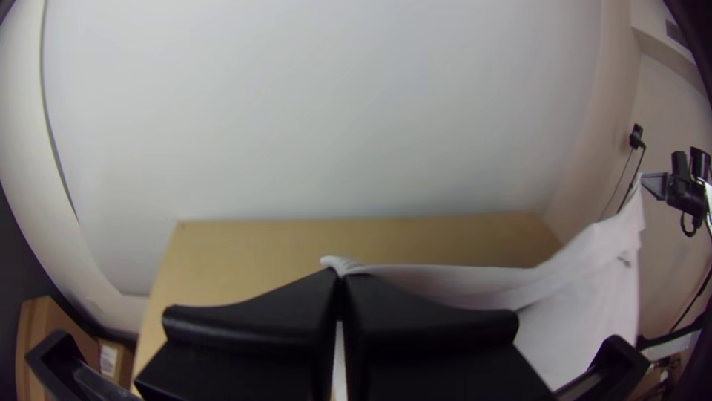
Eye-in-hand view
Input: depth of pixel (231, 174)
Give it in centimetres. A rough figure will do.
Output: 53 centimetres
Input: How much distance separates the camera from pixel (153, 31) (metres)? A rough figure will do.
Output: 0.31 metres
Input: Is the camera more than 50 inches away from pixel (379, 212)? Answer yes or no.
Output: no
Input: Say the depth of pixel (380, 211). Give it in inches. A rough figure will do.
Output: 27 inches
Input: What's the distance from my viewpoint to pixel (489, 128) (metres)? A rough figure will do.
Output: 0.61 metres
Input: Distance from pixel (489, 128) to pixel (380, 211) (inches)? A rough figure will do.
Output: 16 inches
